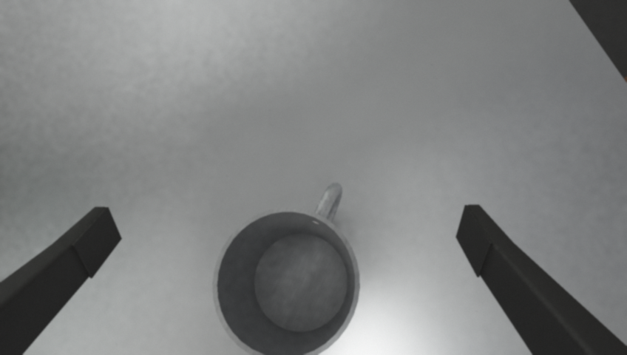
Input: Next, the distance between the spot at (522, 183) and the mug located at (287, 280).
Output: 24.7 cm.
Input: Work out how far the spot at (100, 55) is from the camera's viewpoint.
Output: 39.5 cm.
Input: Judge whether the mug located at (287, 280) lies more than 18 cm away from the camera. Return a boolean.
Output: True
